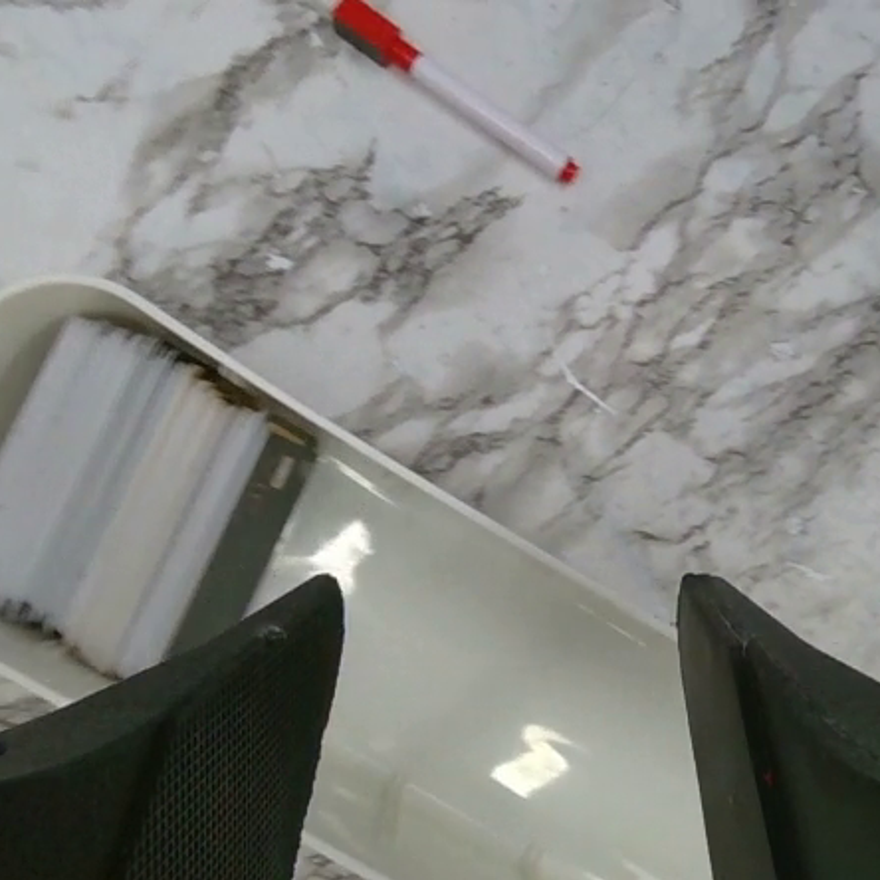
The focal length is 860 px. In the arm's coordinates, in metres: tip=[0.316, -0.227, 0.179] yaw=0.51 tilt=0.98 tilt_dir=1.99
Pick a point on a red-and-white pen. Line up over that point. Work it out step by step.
Red-and-white pen: at (470, 104)
Going straight down, the gripper lands at: (470, 580)
Gap right in the image ≈ -0.001 m
Gap up in the image ≈ 0.175 m
Image right, in the arm's axes = (cos(yaw), sin(yaw)) = (cos(0.51), sin(0.51)) = (0.873, 0.488)
Image up, in the arm's axes = (-sin(yaw), cos(yaw)) = (-0.488, 0.873)
Move = gap right × image right + gap up × image up = -0.001 × (0.873, 0.488) + 0.175 × (-0.488, 0.873) = (-0.086, 0.152) m
Goal = tip + move = (0.316, -0.227) + (-0.086, 0.152) = (0.230, -0.075) m
Length of the move = √((-0.086)² + 0.152²) = 0.175 m
Lined up to begin with (within 0.02 m)? 0.175 ≥ 0.02, so no
